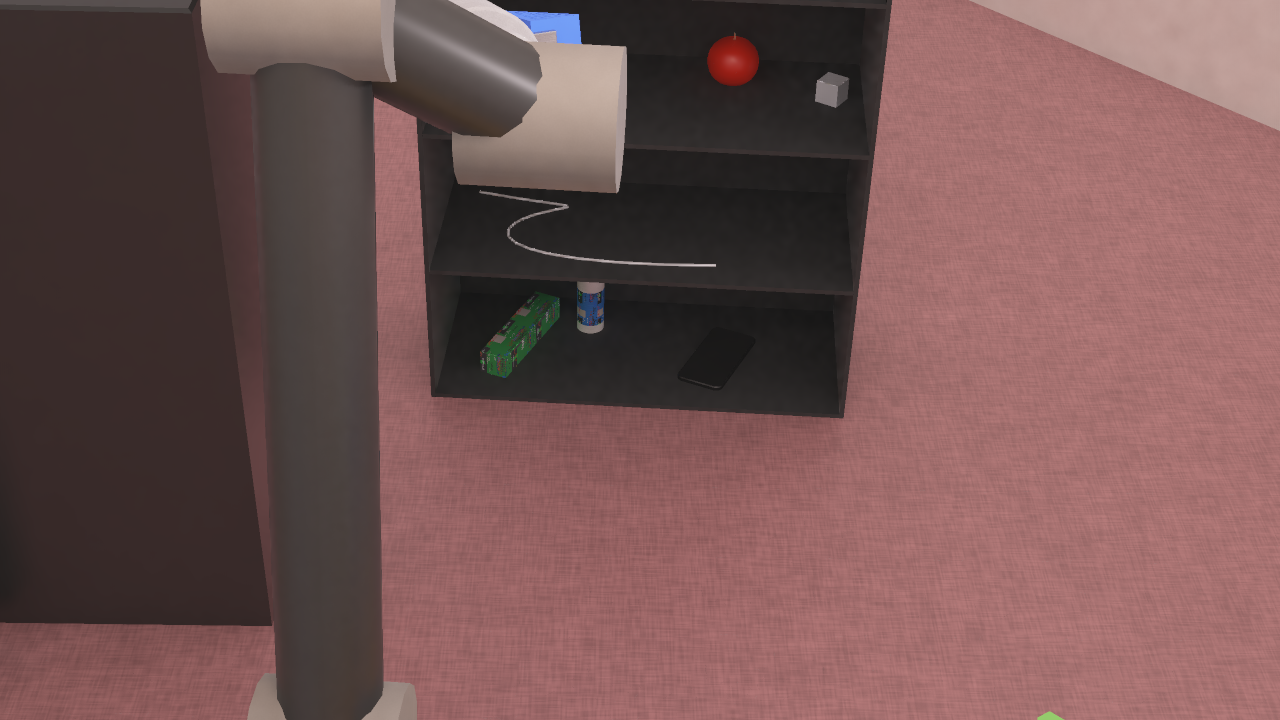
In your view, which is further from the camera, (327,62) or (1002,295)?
(1002,295)

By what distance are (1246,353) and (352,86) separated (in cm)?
245.4

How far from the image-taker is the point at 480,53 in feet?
2.776

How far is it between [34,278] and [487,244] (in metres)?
0.833

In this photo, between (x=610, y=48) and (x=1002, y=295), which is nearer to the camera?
(x=610, y=48)

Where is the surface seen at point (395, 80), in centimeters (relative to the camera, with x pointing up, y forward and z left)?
(13.1, 83.0, 11.4)

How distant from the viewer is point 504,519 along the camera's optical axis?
2590 mm

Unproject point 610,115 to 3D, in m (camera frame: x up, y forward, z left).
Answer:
(0.119, 0.864, 0.014)

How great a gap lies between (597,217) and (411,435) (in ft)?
1.489

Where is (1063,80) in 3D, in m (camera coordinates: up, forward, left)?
(0.597, 3.796, -0.905)

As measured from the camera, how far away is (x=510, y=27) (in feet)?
3.287

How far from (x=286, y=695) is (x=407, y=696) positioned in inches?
2.68

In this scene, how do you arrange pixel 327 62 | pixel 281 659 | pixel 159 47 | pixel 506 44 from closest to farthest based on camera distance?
pixel 327 62 < pixel 506 44 < pixel 281 659 < pixel 159 47

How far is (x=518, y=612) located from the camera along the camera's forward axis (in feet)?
7.982

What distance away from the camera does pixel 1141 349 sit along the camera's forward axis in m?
2.984

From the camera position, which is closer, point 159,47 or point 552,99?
point 552,99

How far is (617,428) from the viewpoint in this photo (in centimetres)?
277.2

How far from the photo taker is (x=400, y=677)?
232.8 centimetres

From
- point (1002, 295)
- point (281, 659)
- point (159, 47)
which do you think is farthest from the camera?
point (1002, 295)

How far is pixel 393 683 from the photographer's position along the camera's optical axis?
97.7cm

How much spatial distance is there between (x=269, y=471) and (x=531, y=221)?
1.928 metres

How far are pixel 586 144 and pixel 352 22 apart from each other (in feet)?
0.449

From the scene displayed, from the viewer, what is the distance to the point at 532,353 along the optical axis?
2918 mm
